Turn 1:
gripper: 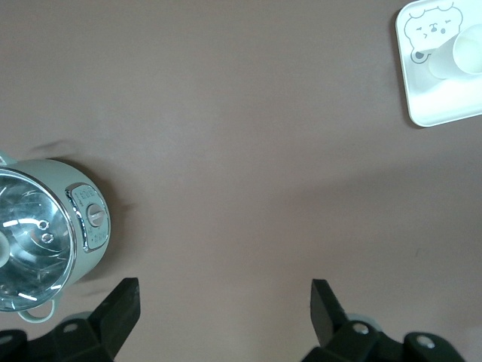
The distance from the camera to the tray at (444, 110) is 543 mm.
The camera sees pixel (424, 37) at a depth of 527 mm.
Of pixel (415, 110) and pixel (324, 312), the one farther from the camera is pixel (415, 110).
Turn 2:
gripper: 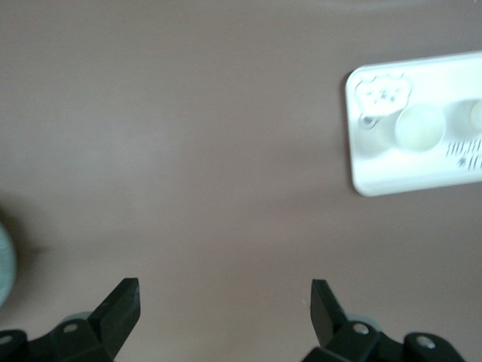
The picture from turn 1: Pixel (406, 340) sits 100 mm from the camera.
